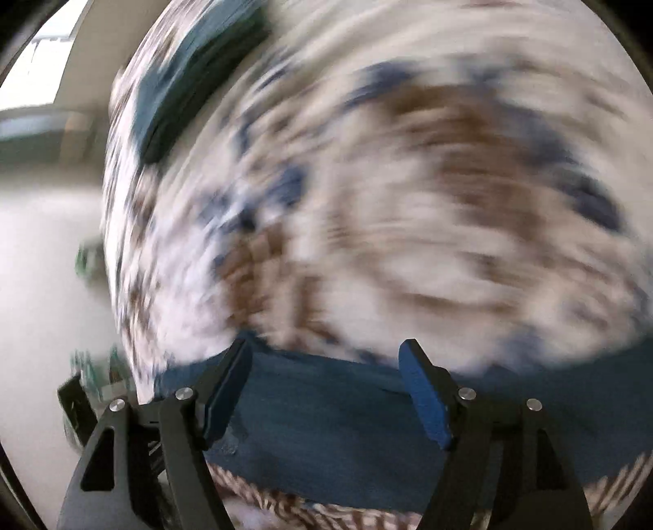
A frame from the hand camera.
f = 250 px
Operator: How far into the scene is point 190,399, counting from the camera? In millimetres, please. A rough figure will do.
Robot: 68 millimeters
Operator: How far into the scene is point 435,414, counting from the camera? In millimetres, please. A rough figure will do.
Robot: 68 millimeters
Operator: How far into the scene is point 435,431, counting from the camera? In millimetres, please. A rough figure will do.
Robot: 65 millimeters
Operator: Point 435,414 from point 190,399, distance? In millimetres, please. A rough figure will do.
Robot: 81 millimeters
